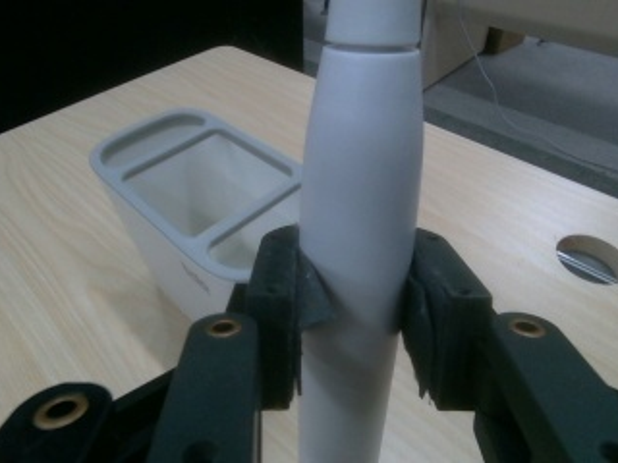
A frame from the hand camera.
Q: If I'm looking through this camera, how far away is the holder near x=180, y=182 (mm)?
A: I'd say 274 millimetres.
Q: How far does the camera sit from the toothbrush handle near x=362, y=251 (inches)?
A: Roughly 3.3 inches from the viewpoint.
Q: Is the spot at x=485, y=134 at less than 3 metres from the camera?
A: yes
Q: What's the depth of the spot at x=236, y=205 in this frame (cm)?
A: It's 30.1 centimetres away.
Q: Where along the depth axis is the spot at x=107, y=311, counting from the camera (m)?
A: 0.297 metres from the camera.
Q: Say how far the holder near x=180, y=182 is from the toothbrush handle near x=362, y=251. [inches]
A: Just about 8.5 inches.
